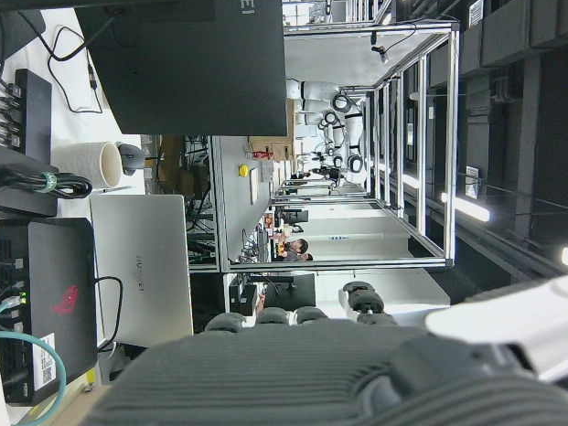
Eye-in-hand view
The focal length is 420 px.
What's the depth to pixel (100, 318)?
Around 860 millimeters
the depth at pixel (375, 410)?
Around 75 millimeters
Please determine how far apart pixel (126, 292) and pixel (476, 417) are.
Around 883 millimeters
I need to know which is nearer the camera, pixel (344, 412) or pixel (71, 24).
Pixel (344, 412)
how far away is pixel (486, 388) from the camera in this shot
Around 69 millimeters
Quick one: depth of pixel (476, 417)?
Around 65 millimeters
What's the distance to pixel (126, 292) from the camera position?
Around 865 millimeters
